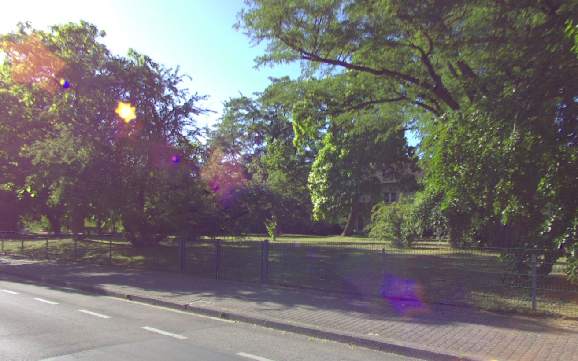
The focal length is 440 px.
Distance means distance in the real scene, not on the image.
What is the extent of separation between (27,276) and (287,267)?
803 centimetres

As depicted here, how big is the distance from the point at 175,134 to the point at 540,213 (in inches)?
462

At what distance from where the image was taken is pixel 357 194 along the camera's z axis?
1167 inches

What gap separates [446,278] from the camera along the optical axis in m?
9.38

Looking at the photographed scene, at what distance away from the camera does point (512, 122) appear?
8150mm

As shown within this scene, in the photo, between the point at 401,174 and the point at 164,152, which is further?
the point at 401,174

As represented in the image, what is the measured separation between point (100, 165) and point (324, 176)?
62.4 ft

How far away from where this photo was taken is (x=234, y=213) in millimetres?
17915

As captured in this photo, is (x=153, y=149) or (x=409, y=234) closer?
(x=153, y=149)

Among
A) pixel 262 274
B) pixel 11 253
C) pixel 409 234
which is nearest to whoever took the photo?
pixel 262 274

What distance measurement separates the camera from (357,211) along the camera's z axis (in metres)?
34.1

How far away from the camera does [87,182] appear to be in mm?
15657

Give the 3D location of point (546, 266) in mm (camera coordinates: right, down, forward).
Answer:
(4645, 1525, 8259)

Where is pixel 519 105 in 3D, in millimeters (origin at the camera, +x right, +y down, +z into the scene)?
(3975, -1245, 8062)

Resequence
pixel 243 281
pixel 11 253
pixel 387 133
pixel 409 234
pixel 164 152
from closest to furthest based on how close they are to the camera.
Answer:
pixel 243 281, pixel 164 152, pixel 409 234, pixel 11 253, pixel 387 133

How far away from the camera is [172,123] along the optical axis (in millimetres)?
16691

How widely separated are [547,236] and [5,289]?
12040mm

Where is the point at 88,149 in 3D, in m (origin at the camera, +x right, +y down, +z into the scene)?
(-6.89, -1.05, 14.70)

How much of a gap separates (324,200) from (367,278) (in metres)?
21.0

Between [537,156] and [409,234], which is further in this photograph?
[409,234]

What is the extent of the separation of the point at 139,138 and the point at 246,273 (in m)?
7.18

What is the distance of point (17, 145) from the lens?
57.7 feet

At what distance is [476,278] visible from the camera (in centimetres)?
914
